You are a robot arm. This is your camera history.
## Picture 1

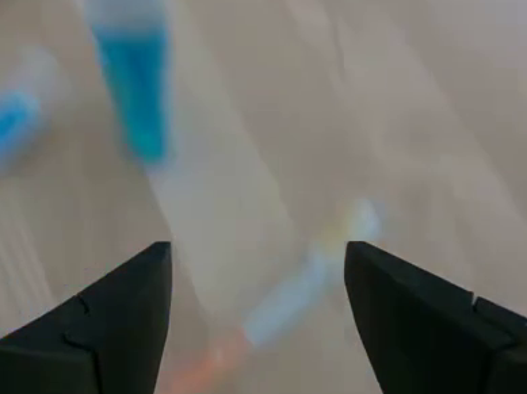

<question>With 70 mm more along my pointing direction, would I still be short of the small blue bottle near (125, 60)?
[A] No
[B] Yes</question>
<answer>[A] No</answer>
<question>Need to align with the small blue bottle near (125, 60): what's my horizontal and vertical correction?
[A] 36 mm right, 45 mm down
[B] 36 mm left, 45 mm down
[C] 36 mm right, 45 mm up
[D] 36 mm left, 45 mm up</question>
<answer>[D] 36 mm left, 45 mm up</answer>
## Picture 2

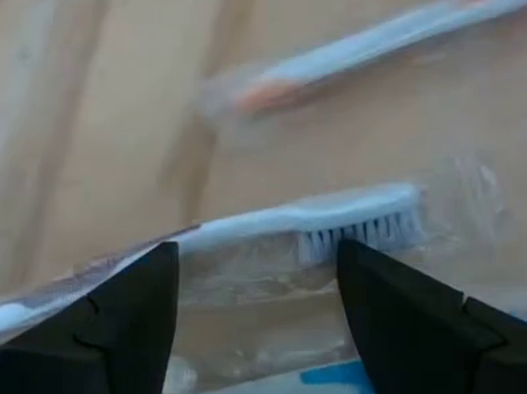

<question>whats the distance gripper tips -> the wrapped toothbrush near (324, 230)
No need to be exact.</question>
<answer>18 mm</answer>
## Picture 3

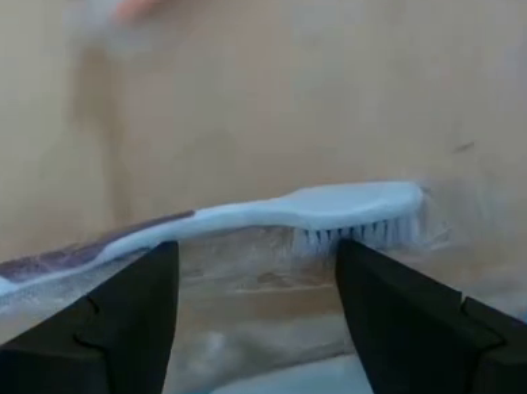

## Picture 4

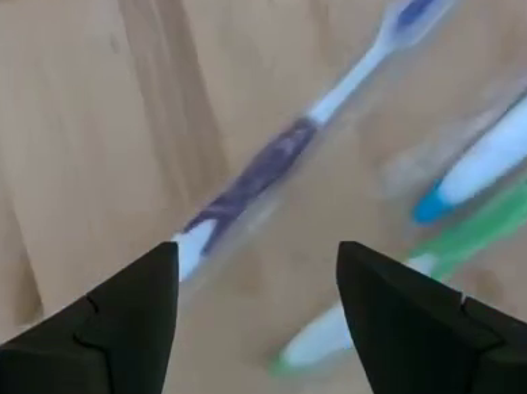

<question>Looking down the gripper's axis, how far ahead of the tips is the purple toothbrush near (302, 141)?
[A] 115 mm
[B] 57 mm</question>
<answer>[B] 57 mm</answer>
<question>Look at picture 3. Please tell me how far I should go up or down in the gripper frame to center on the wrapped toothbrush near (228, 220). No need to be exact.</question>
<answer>11 mm up</answer>
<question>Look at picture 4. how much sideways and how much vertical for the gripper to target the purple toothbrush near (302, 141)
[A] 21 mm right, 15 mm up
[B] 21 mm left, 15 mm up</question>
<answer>[A] 21 mm right, 15 mm up</answer>
